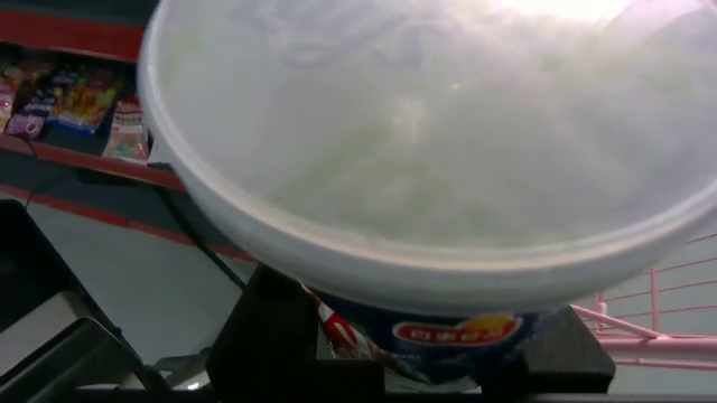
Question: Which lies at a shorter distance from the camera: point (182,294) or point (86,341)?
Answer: point (86,341)

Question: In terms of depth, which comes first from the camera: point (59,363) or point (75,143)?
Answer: point (59,363)

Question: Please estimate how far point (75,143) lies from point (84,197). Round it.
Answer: 0.5 m

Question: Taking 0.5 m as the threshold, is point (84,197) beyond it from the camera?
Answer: yep

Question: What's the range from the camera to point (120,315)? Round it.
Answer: 1.3 m

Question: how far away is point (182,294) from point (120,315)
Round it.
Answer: 0.2 m

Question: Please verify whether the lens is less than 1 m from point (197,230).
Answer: nope

